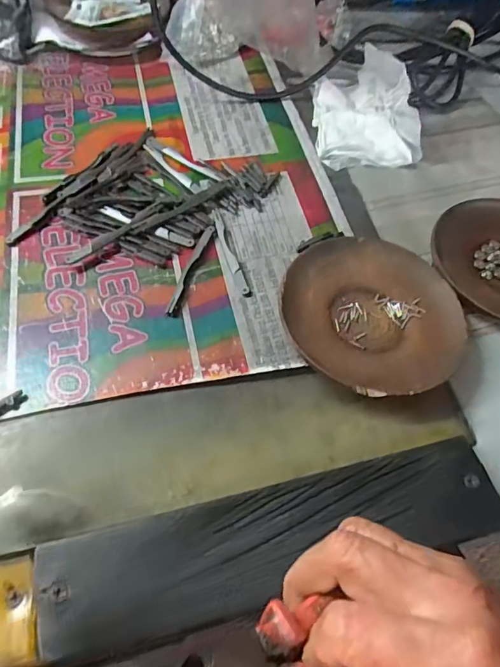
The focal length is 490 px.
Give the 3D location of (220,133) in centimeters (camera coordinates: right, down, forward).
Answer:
(-2.5, -16.9, 41.8)

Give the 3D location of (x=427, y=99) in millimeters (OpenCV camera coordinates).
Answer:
(163, -215, 454)

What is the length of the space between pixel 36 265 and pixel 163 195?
10.3 cm

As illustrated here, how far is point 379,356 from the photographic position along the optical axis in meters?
0.298

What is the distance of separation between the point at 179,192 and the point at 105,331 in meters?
0.128

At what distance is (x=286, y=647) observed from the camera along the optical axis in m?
0.173

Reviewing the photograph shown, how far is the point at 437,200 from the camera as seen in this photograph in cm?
38.9

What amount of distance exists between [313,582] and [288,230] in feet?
0.791

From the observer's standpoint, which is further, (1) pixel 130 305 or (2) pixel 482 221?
(2) pixel 482 221

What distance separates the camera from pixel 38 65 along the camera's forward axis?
1.488ft

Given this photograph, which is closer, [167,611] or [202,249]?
[167,611]

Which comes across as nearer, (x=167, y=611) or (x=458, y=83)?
(x=167, y=611)

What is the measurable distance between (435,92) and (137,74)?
275mm

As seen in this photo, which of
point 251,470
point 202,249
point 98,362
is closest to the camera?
point 251,470

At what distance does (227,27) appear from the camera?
0.470m

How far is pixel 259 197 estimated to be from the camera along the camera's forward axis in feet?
1.226

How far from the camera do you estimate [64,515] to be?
0.789 feet

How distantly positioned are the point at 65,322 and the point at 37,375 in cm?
3.7

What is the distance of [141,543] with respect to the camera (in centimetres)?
22.9

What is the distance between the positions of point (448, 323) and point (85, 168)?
11.14 inches

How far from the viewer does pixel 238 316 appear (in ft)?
1.029

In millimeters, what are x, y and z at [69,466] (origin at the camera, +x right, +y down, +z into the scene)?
(-93, 68, 254)

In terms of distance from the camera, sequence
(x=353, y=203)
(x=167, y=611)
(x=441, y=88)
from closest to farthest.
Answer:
(x=167, y=611), (x=353, y=203), (x=441, y=88)
